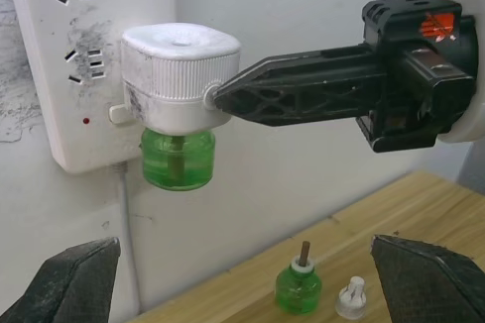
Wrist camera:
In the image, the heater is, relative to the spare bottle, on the left.
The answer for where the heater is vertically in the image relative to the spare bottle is up.
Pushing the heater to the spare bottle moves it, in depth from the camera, farther
